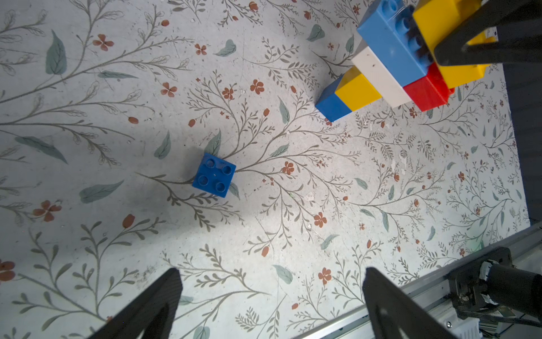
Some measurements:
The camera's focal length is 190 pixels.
To pick up the loose blue brick at column 214, row 175, how wide is it across, in inches? Use a full sentence.
=> The span of the loose blue brick at column 214, row 175 from edge to edge is 1.3 in.
What's the camera's distance to the light blue block at column 390, row 67, in inches? Use a full sentence.
=> Along the camera's viewing axis, the light blue block at column 390, row 67 is 6.2 in out.
What is the Euclidean distance between the light blue block at column 390, row 67 and the loose blue brick at column 214, row 175, in inches? Use a full sentence.
=> The distance separating the light blue block at column 390, row 67 and the loose blue brick at column 214, row 175 is roughly 6.9 in.
